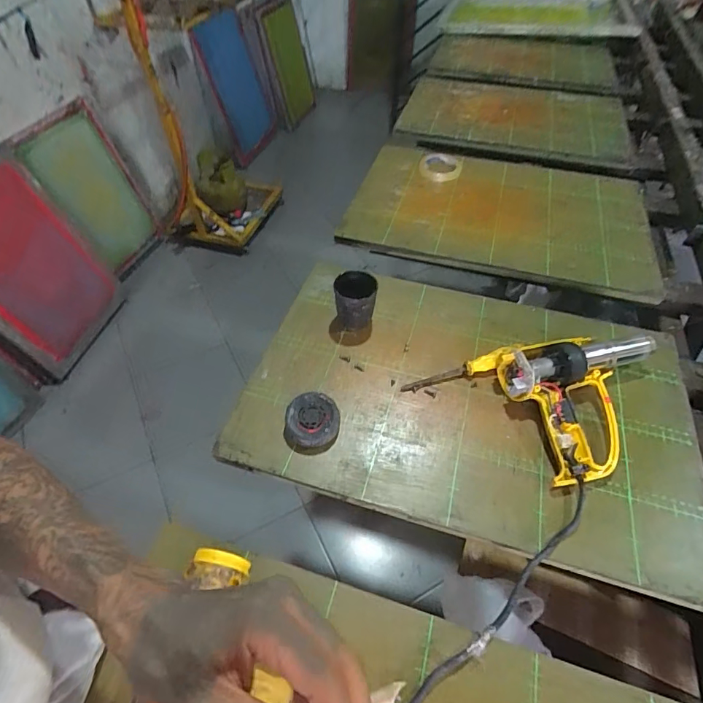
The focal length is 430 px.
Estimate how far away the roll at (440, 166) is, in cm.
98.4
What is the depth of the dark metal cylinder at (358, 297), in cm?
66.7
